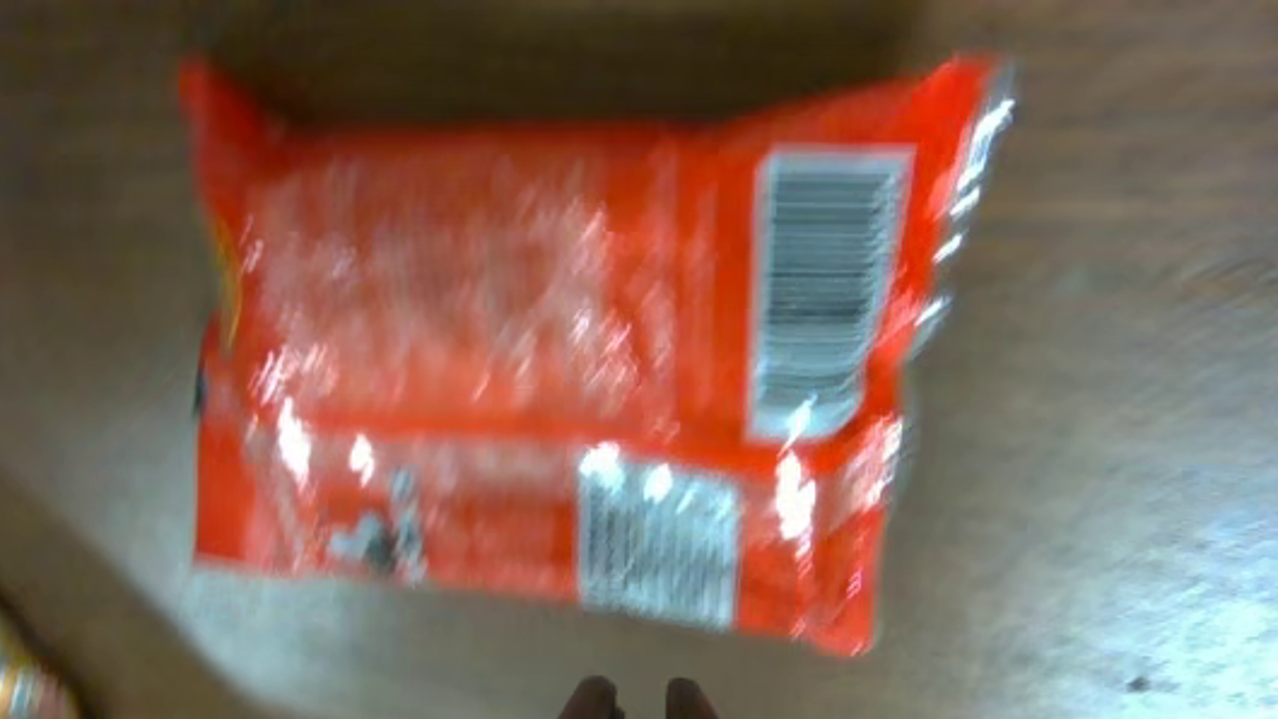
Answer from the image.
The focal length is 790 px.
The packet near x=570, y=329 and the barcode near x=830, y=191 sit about 0.046m from each other.
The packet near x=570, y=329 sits 0.129m from the camera.
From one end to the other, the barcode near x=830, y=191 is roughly 0.043m.
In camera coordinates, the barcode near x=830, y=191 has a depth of 0.110m.
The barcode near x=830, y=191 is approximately 0.019m in width.
